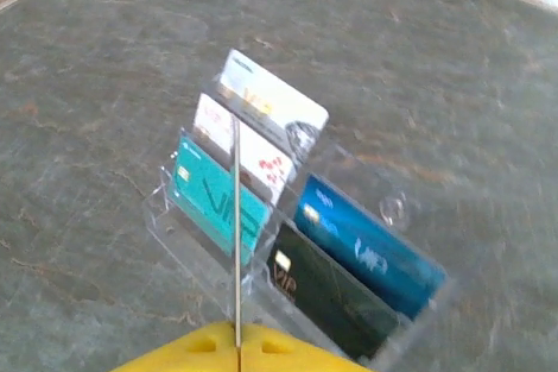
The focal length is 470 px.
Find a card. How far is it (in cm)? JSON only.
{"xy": [390, 268], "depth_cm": 25.0}
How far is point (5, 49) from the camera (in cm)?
51.6
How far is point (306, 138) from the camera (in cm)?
28.5
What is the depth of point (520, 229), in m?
0.34
